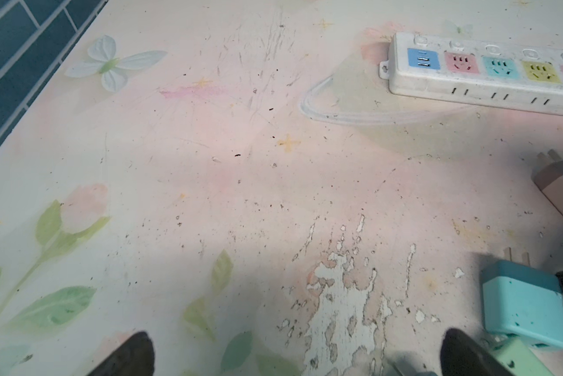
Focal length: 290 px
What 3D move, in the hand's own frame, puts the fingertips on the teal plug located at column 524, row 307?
Right by 14.9 cm / down by 7.4 cm / forward by 6.9 cm.
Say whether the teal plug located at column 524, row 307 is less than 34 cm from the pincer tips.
Yes.
